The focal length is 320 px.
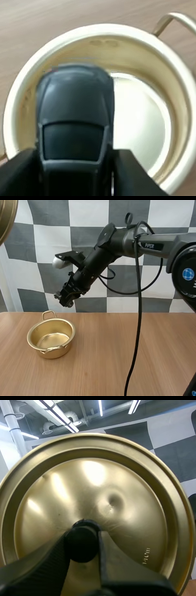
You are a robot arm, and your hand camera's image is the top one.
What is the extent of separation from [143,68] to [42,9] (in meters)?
0.191

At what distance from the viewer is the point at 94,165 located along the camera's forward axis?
104 millimetres

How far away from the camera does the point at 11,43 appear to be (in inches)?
16.20

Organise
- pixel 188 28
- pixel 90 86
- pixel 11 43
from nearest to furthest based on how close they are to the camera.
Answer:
pixel 90 86 < pixel 188 28 < pixel 11 43

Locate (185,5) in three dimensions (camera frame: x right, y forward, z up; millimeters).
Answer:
(110, 386, 116)

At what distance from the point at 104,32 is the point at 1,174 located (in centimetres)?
22.5

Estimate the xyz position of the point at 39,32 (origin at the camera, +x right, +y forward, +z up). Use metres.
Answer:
(-0.076, 0.410, 0.085)

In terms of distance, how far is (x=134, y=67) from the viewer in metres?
0.304

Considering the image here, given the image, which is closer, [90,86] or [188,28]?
[90,86]

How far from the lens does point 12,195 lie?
89mm

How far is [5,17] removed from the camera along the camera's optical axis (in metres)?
0.426

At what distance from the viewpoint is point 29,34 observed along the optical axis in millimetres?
411

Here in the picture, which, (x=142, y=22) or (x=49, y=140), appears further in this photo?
(x=142, y=22)

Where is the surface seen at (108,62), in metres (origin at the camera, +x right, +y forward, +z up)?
(0.011, 0.313, 0.035)

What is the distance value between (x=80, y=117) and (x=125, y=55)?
0.209 m

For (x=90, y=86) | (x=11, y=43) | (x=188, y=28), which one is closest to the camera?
(x=90, y=86)

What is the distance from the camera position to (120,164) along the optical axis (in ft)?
0.332

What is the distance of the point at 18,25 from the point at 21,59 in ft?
0.168

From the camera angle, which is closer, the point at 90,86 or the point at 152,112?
the point at 90,86

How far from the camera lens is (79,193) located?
0.349 ft

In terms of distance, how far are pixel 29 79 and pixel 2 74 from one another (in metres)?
0.104

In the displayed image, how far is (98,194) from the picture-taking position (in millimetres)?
107

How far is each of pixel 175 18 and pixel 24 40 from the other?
0.632ft
